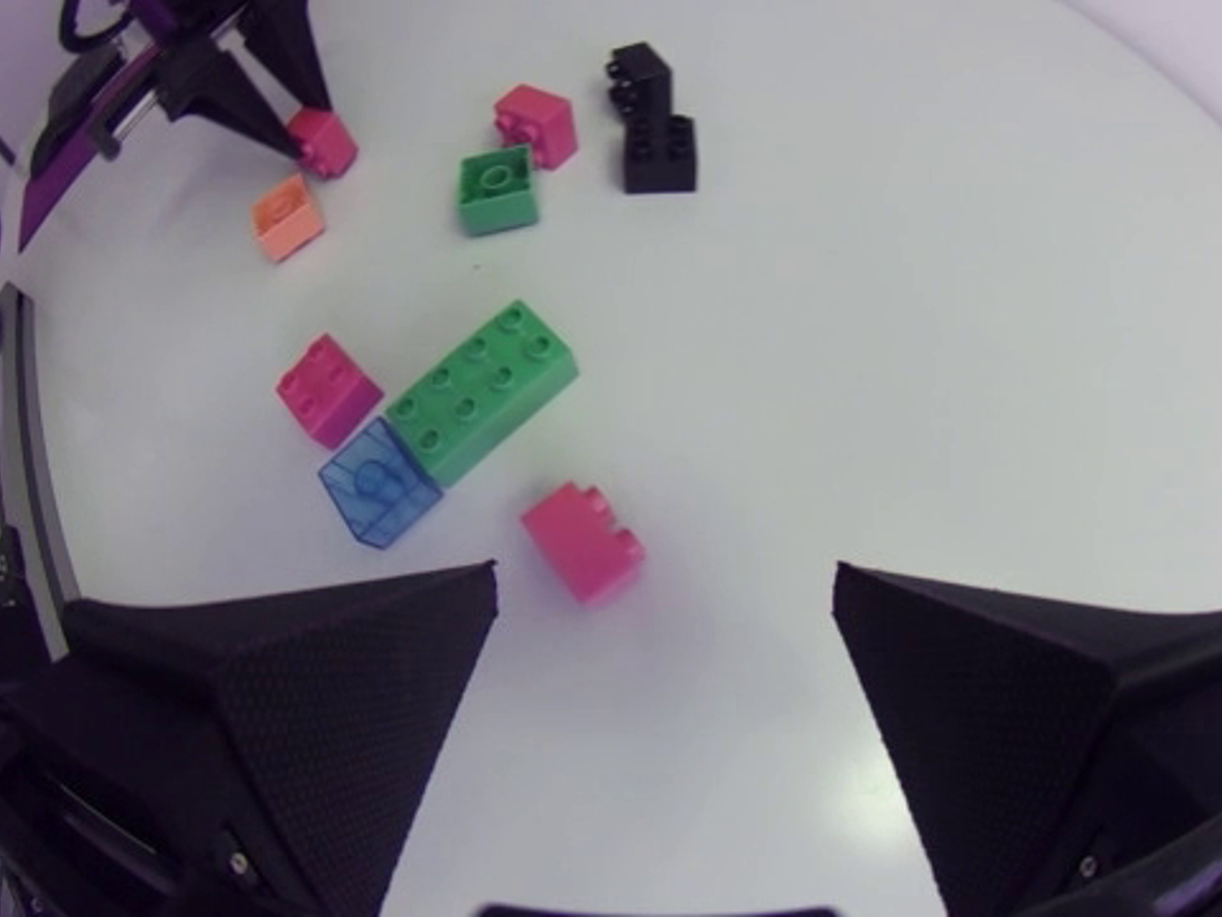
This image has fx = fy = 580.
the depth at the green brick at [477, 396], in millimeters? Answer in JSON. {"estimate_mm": 185}
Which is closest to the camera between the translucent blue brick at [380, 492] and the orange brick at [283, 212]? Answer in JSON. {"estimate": "translucent blue brick"}
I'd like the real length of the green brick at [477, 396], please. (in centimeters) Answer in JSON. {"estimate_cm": 6.1}
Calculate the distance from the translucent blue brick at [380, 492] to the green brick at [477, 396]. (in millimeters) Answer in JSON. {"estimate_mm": 46}
